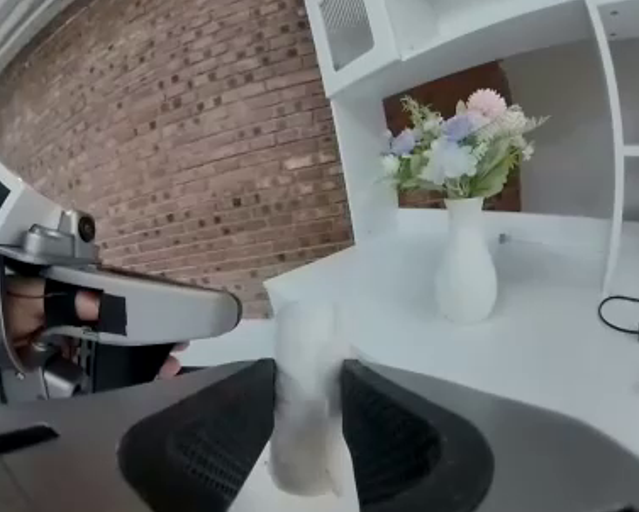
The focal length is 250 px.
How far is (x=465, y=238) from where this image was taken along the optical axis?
0.36m

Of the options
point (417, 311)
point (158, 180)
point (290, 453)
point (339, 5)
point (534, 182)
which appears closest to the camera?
point (290, 453)

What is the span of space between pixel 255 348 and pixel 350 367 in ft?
4.62

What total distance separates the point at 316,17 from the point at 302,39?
29.8 centimetres

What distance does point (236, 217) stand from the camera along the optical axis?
1157mm

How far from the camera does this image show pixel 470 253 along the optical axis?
1.184 feet

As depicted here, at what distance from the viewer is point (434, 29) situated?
0.56 meters

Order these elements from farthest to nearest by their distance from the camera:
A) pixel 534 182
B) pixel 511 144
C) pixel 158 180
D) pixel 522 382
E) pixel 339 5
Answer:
1. pixel 158 180
2. pixel 534 182
3. pixel 339 5
4. pixel 511 144
5. pixel 522 382

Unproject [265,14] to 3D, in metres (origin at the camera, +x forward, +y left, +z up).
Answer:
(0.840, 0.232, 1.062)

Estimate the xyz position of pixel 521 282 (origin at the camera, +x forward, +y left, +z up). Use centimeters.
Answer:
(45.4, -41.3, -6.0)

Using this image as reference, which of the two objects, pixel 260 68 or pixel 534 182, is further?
pixel 260 68

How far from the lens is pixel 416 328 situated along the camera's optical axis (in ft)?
1.37

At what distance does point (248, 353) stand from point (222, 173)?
98.4cm

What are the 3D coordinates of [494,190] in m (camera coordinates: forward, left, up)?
(0.316, -0.247, 0.088)

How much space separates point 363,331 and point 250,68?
113.1 centimetres

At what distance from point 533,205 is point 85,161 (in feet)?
7.32

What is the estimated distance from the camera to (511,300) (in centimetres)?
41.1

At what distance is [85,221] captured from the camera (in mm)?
136

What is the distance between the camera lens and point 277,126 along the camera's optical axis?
3.315 ft

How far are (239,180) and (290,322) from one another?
110.9 cm

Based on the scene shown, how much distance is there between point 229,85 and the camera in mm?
957

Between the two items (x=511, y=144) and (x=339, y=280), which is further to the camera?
(x=339, y=280)

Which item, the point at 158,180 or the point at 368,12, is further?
the point at 158,180
